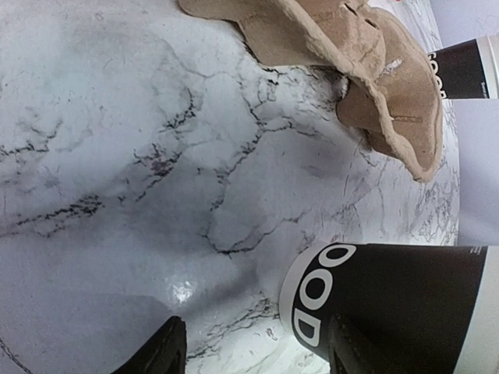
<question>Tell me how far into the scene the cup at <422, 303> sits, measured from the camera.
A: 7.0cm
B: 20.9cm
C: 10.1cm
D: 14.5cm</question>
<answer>A</answer>
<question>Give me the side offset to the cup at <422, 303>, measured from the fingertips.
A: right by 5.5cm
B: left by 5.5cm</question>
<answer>A</answer>
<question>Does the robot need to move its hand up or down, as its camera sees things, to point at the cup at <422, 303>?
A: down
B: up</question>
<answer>B</answer>
